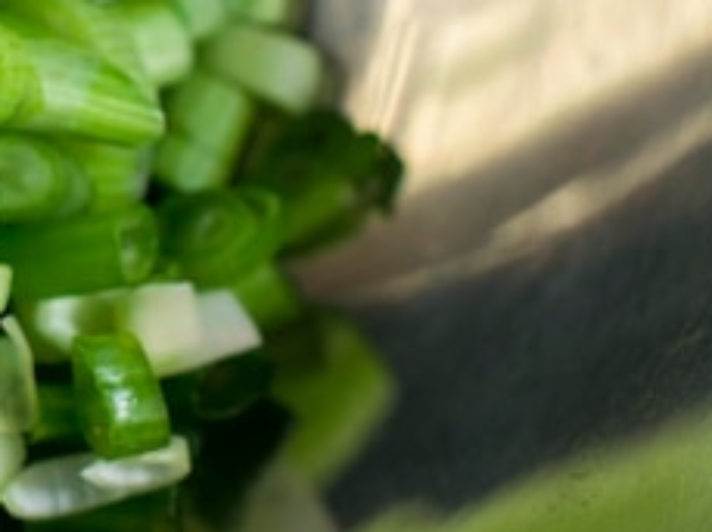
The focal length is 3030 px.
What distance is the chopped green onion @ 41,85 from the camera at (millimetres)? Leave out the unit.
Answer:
207
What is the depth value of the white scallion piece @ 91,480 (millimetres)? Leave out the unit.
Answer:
204
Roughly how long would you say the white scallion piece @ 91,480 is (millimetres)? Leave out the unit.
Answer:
13
